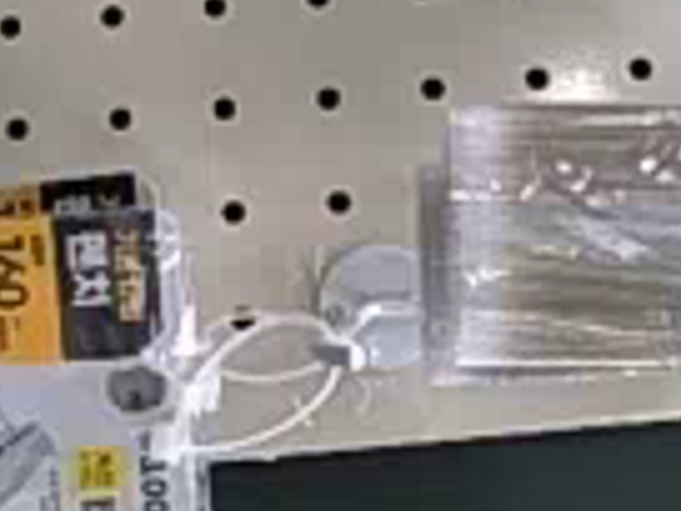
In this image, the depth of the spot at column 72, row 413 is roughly 212 mm.
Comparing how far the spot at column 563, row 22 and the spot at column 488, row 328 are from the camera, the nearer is the spot at column 488, row 328.
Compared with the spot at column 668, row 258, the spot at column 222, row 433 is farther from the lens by 90 mm.
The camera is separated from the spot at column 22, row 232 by 205 mm.
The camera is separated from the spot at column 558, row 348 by 211 mm.
